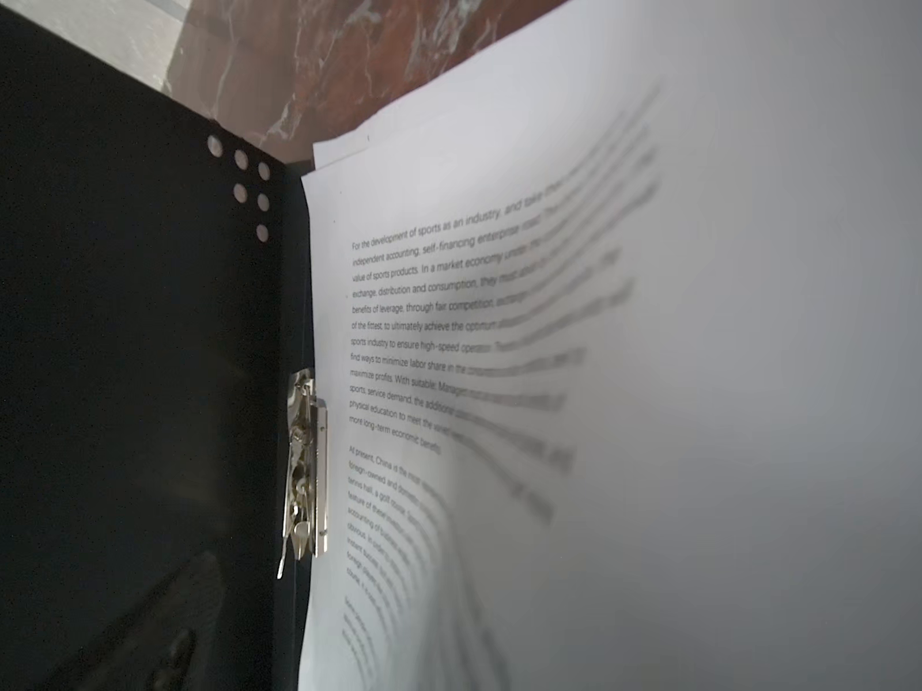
To be in line with the metal clip at (x=306, y=411), the fingertips should slide 5 cm left.
In the gripper's forward direction, the gap from the tips to the metal clip at (x=306, y=411) measures 9 cm.
